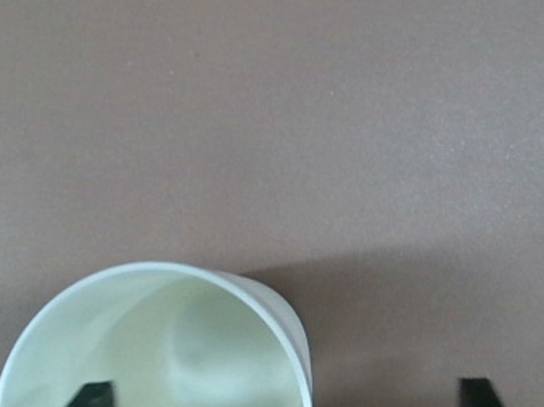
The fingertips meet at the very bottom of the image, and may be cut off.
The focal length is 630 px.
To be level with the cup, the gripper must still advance 5.6 cm.
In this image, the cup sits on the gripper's left.
